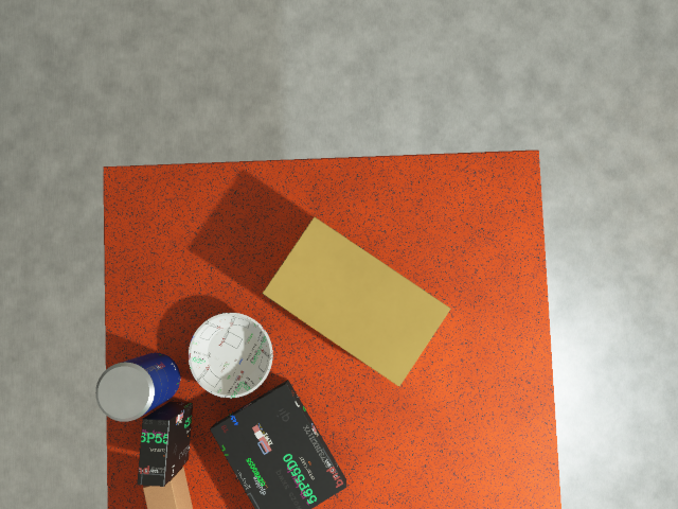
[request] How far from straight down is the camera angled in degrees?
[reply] 4°.
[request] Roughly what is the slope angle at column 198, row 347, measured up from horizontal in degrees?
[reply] 59°.
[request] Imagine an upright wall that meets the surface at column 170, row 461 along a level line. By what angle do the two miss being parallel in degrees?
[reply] 1°.
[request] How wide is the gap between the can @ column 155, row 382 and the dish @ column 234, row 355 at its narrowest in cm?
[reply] 2.1cm.
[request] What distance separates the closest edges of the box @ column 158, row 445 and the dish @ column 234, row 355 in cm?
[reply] 3.1cm.
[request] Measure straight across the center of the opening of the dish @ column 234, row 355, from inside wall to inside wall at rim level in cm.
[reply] 10.1cm.
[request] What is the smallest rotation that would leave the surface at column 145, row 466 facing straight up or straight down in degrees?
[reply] 0°.
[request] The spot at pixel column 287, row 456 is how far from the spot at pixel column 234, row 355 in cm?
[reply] 14.6cm.
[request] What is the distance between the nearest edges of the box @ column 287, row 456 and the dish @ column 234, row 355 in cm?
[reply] 1.2cm.
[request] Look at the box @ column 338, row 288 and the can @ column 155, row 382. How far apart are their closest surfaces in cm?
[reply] 15.1cm.
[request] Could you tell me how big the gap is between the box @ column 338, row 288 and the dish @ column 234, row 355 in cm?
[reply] 3.6cm.
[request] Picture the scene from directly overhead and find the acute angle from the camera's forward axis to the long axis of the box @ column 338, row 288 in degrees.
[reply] 57°.
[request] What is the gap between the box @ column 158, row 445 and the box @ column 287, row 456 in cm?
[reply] 3.1cm.
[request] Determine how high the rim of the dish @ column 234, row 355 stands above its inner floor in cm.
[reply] 2.6cm.
